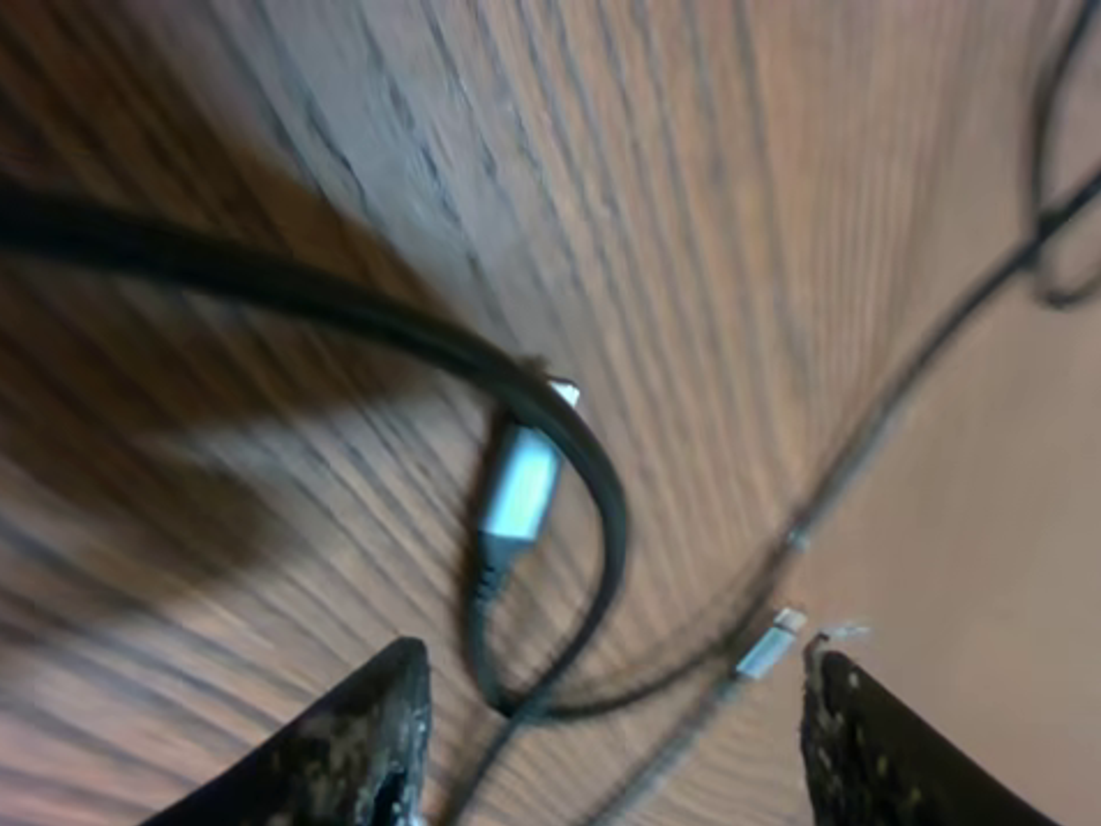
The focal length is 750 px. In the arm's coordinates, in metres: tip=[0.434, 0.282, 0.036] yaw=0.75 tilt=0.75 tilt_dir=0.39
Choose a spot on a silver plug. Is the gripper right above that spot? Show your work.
Silver plug: pixel (515, 490)
Spot straight below the gripper: (451, 499)
Offset right in the picture ~ 0.009 m
Offset up in the picture ~ 0.000 m
Picture right, in the arm's axes = (cos(yaw), sin(yaw)) = (cos(0.75), sin(0.75)) = (0.732, 0.682)
Picture up, in the arm's axes = (-sin(yaw), cos(yaw)) = (-0.682, 0.732)
Move = offset right * picture right + offset up * picture up = 0.009 * (0.732, 0.682) + 0.000 * (-0.682, 0.732) = (0.007, 0.006) m
New position = tip + move = (0.434, 0.282) + (0.007, 0.006) = (0.441, 0.288) m
Length of the move = sqrt(0.007**2 + 0.006**2) = 0.009 m
Lined up (within 0.02 m)? 0.009 < 0.02, so yes
